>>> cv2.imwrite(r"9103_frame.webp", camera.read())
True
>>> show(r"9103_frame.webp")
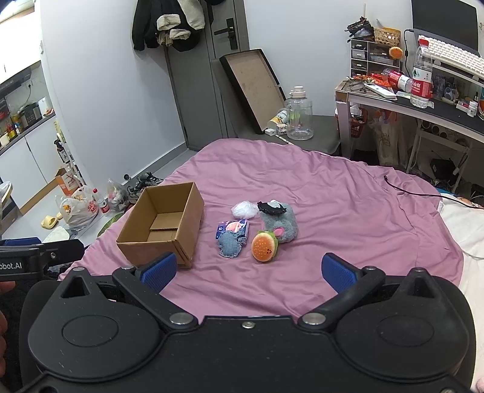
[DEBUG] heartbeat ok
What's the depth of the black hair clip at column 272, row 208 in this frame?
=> About 17.3 inches.
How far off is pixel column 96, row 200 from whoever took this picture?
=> About 50.1 inches.
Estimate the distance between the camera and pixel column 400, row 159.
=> About 33.1 inches.
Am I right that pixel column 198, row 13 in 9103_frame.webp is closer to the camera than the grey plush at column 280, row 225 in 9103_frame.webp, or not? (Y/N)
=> N.
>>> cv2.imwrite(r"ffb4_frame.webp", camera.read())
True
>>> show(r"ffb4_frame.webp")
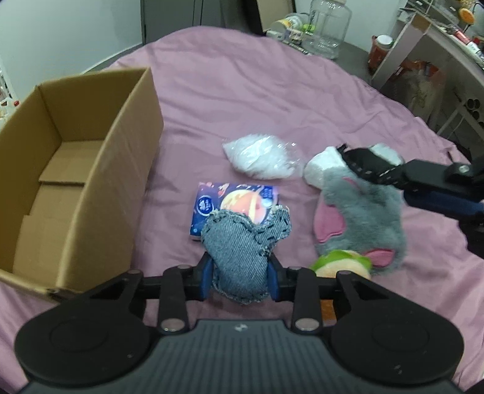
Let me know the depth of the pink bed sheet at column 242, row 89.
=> About 12.3 inches.
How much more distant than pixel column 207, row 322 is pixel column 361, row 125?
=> About 9.8 inches.
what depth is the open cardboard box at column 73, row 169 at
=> About 8.1 inches.
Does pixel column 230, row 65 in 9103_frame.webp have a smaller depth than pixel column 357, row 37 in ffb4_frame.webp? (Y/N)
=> N.
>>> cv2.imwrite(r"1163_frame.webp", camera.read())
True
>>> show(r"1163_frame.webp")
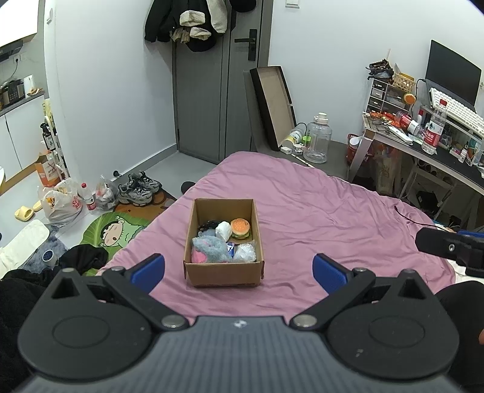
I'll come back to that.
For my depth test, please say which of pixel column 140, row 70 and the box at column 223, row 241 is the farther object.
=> Pixel column 140, row 70.
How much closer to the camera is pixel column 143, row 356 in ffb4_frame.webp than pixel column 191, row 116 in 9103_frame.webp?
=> 65.4 inches.
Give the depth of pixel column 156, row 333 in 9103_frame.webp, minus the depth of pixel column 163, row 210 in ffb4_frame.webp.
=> -6.0 inches.
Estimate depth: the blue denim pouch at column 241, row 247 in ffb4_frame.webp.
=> About 5.0 inches.
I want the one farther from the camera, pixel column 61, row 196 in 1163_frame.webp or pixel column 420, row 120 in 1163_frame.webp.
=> Pixel column 61, row 196 in 1163_frame.webp.
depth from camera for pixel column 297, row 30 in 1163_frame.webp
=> About 36.7 inches.
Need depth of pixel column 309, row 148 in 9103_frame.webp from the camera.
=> About 32.7 inches.
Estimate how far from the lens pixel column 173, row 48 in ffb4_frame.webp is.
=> About 14.5 inches.
